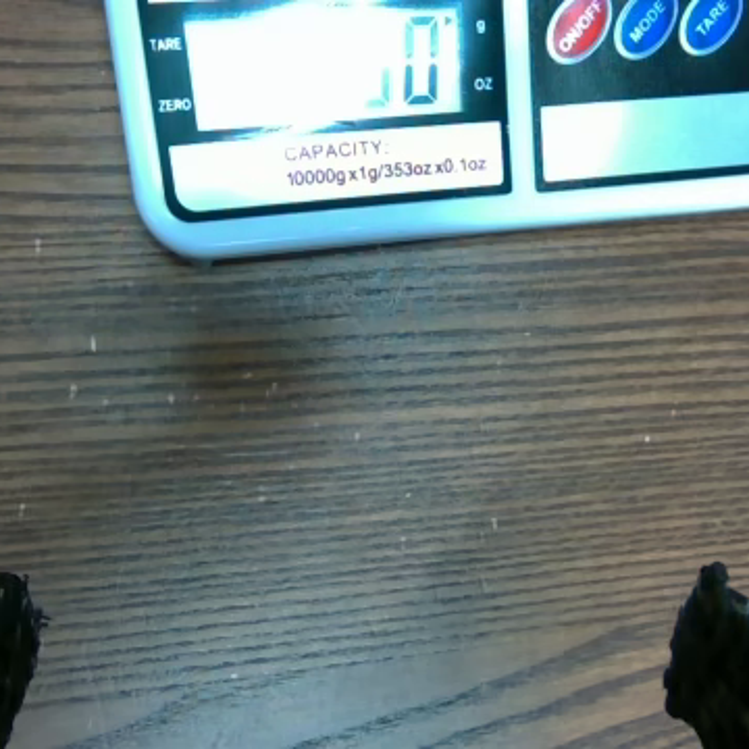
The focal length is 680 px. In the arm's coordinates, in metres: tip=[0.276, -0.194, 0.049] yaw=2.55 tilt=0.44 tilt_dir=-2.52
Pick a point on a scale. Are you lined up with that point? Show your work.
Scale: pixel (385, 121)
Where the gripper would land: (321, 513)
Offset right in the picture ≈ 0.010 m
Offset up in the picture ≈ 0.082 m
Picture right, in the arm's axes = (cos(yaw), sin(yaw)) = (cos(2.55), sin(2.55)) = (-0.830, 0.558)
Picture up, in the arm's axes = (-sin(yaw), cos(yaw)) = (-0.558, -0.830)
Move = offset right × picture right + offset up × picture up = 0.010 × (-0.830, 0.558) + 0.082 × (-0.558, -0.830) = (-0.054, -0.062) m
Target = tip + move = (0.276, -0.194) + (-0.054, -0.062) = (0.222, -0.256) m
Length of the move = √((-0.054)² + (-0.062)²) = 0.082 m
Lined up (within 0.02 m)? 0.082 ≥ 0.02, so no
